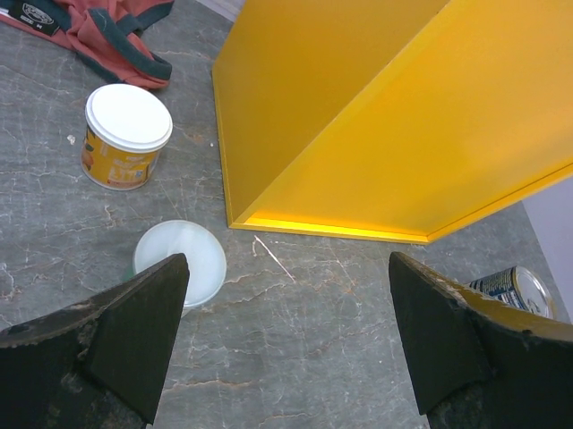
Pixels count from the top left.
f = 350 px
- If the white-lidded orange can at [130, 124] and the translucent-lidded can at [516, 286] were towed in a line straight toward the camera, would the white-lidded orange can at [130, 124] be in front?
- Yes.
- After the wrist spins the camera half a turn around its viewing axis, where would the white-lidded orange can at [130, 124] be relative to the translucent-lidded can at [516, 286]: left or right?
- Right.
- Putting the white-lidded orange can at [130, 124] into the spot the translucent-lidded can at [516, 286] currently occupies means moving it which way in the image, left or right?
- Right.
